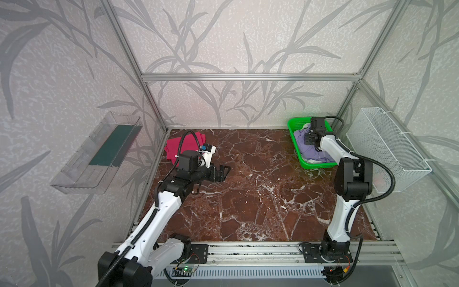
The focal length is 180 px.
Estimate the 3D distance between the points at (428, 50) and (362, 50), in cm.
28.3
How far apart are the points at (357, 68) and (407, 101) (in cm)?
32.9
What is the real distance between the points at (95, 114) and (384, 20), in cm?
129.4
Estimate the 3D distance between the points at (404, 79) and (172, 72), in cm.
109.9
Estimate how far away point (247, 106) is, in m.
1.152
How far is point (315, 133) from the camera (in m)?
0.781
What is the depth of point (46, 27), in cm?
52.4
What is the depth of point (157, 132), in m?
1.209
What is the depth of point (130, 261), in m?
0.383
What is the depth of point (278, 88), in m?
1.059
